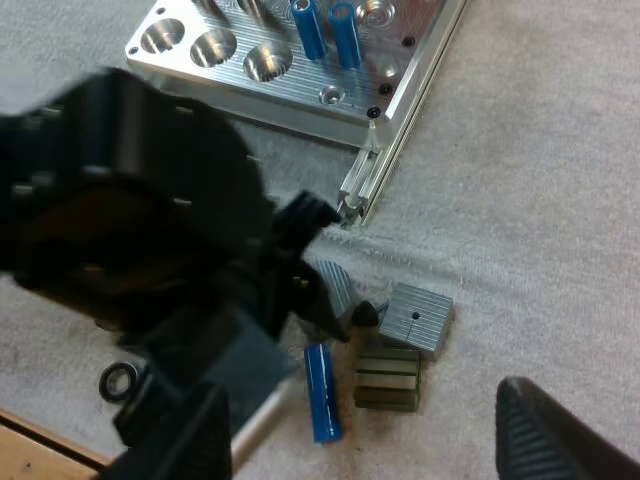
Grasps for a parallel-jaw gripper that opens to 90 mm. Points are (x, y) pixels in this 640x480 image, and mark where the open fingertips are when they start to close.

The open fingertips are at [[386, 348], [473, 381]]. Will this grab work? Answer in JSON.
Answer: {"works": false, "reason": "finger_hits_object"}

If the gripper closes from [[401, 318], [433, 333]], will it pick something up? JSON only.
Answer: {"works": false, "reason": "too_narrow"}

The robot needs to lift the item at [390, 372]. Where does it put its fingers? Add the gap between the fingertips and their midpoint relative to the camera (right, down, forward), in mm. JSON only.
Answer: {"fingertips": [[357, 338], [450, 372]], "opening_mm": 67, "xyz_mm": [51, 72, 415]}

